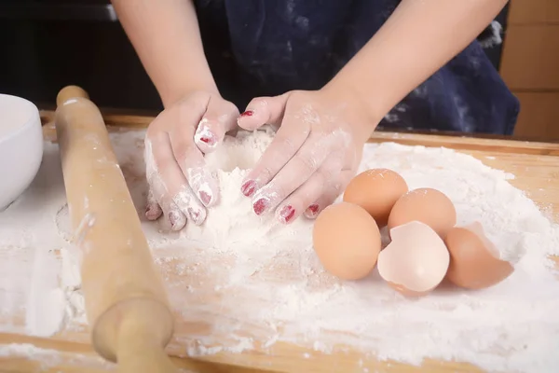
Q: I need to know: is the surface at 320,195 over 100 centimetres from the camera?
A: No
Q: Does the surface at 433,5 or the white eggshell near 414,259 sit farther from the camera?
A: The surface at 433,5
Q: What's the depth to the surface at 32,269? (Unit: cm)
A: Approximately 55.7 centimetres
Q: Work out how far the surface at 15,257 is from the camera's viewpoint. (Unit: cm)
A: Approximately 56.7 centimetres
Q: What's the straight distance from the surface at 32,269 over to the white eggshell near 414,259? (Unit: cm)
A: Approximately 26.5 centimetres
